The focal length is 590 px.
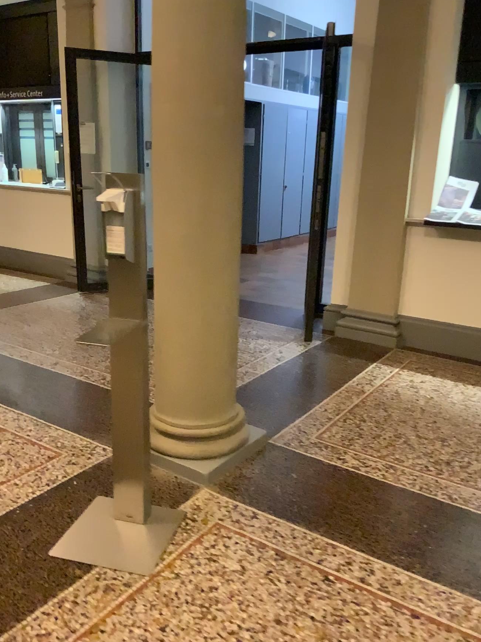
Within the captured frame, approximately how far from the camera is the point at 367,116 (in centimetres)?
441

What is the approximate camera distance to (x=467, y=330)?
4.40 metres

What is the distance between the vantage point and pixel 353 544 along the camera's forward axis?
2.26m

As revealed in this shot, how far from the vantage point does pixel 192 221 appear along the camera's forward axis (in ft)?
8.16

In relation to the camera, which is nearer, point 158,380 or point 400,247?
point 158,380

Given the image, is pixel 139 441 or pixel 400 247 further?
pixel 400 247

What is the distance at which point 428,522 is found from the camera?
7.90 ft

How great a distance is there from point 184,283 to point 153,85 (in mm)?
806

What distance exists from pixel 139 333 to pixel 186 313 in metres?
0.52

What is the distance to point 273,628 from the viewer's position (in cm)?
185

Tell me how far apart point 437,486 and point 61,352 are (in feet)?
8.95

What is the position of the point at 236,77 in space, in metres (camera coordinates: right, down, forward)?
(-0.01, -0.96, 2.34)

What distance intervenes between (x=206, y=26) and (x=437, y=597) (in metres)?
2.22

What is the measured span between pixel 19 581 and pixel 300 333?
10.3 ft

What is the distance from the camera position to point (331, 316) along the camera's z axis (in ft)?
16.2

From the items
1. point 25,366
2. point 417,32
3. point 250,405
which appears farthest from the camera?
point 417,32

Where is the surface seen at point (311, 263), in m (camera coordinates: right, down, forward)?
(0.58, -0.47, 4.87)

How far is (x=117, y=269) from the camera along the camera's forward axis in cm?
205

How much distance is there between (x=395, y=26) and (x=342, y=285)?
191 cm

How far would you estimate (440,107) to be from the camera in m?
4.23

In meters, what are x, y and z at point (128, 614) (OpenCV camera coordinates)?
(-0.36, 0.93, 1.89)

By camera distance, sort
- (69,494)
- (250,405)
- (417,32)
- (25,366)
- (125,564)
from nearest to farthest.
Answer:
(125,564) → (69,494) → (250,405) → (25,366) → (417,32)

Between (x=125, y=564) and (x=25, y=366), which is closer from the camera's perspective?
(x=125, y=564)
